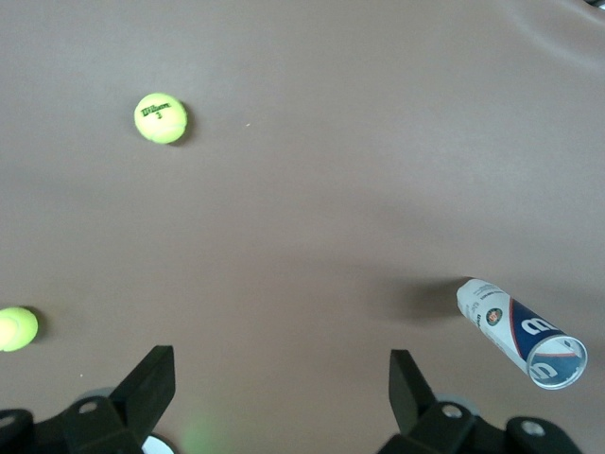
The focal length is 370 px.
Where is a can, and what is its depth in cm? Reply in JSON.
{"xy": [549, 355], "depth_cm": 47.1}
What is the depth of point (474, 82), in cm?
57.4
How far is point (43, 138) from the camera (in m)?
0.551
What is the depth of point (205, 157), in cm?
57.4
